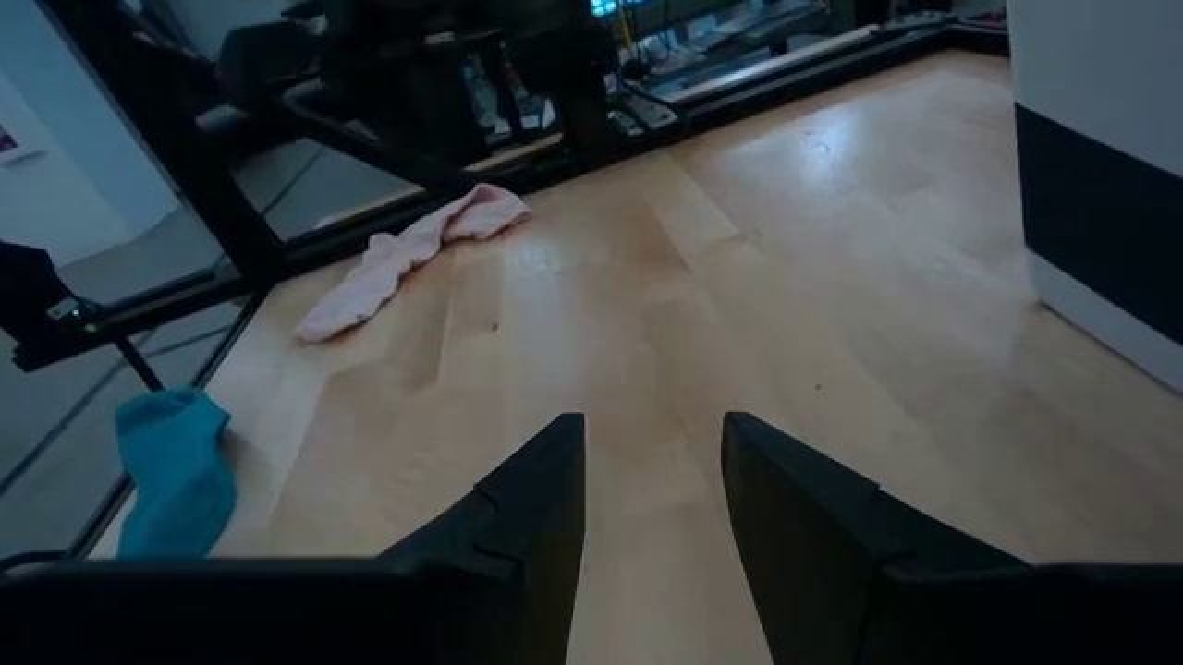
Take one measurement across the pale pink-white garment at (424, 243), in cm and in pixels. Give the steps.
Actual size ≈ 21.3 cm
Edge pixels: (302, 321), (506, 192)
Apparent size = √((506 - 302)² + (321 - 192)²) = 241 px
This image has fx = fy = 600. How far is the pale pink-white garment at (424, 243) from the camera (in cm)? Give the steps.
Distance = focal length · actual size / apparent size = 600 · 21.3 / 241 = 53.0 cm
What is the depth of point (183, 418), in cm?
37.2
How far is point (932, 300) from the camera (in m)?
0.298
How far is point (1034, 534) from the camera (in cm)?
19.0
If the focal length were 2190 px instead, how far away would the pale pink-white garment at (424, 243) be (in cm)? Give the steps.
Distance = focal length · actual size / apparent size = 2190 · 21.3 / 241 = 193.6 cm
